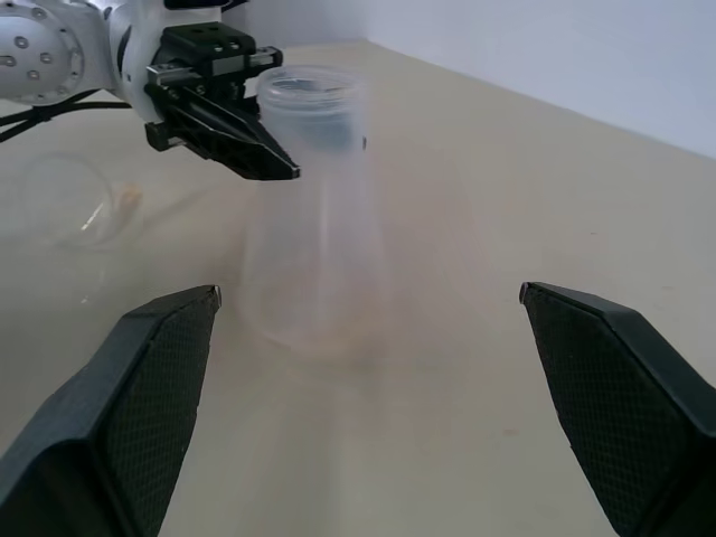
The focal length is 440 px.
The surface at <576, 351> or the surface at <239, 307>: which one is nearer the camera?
The surface at <576, 351> is nearer.
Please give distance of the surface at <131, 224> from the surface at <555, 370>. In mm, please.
I get 317 millimetres.
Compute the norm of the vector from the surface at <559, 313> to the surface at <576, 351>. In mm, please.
Straight line: 9 millimetres.
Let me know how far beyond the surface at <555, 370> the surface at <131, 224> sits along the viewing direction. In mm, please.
238 millimetres farther.
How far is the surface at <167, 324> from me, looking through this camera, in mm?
Around 73 millimetres.
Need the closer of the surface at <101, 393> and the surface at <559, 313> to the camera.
The surface at <101, 393> is nearer.
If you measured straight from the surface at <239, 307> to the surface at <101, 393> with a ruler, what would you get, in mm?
205 millimetres
